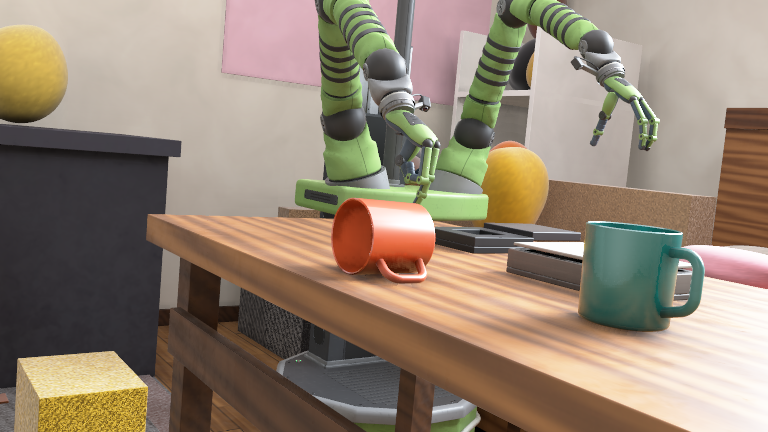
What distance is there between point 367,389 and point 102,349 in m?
1.097

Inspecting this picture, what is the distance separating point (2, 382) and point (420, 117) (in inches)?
103.82

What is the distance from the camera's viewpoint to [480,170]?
2.182m

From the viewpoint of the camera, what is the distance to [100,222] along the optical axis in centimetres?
255.5

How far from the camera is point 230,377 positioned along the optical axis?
1.061 metres

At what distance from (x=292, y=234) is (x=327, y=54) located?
0.632 metres

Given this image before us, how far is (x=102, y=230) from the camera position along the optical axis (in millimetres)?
2562

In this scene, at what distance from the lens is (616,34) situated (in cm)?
455.6

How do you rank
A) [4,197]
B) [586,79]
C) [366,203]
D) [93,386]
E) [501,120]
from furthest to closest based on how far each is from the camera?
[501,120]
[586,79]
[4,197]
[93,386]
[366,203]

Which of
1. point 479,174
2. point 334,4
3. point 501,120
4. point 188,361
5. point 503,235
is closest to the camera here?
point 188,361

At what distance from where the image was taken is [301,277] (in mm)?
870

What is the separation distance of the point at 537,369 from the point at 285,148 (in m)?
3.362

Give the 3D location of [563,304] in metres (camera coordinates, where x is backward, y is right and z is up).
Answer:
(-0.838, 0.206, -0.101)

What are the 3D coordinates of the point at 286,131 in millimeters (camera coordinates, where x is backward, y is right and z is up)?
(-3820, -510, 442)

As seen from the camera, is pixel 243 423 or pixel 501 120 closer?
pixel 243 423

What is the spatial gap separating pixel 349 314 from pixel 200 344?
1.539 ft

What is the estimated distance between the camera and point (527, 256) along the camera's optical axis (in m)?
1.013

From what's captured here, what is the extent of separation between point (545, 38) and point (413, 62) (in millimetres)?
859

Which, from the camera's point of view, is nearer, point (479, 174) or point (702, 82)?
point (479, 174)

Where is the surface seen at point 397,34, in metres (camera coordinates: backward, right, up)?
(-2.143, 0.040, 0.532)

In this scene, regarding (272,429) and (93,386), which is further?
(93,386)

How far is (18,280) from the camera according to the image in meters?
2.430

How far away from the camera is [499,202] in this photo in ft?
8.693
